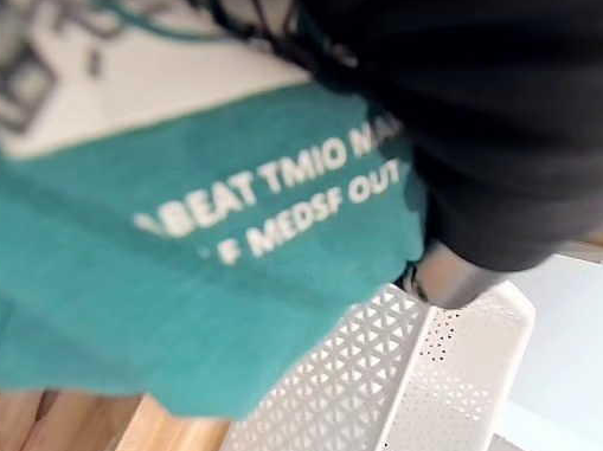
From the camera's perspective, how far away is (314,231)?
2.38 inches

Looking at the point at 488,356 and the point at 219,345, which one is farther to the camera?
the point at 488,356

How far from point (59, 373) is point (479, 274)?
7.5cm

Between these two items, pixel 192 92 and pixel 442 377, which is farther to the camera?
pixel 442 377

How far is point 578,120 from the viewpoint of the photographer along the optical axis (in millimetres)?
43

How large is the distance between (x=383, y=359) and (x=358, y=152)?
0.20 m

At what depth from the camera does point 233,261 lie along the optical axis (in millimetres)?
55

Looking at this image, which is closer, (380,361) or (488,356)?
(380,361)

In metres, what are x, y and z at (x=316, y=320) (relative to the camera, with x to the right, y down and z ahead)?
(0.003, 0.018, 0.069)

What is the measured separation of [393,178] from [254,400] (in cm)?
5.1

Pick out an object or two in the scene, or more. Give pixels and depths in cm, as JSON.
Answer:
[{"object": "teal cloth", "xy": [183, 285], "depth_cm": 5.4}]

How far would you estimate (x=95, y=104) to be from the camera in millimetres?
45

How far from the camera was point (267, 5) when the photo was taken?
2.18 inches

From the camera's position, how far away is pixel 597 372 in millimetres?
1170

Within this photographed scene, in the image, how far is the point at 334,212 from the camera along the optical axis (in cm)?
6.1

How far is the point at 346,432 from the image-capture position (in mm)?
232

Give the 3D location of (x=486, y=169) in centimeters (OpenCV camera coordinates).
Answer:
(2.9, -0.9, 5.3)

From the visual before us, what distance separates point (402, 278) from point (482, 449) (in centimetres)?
38.6
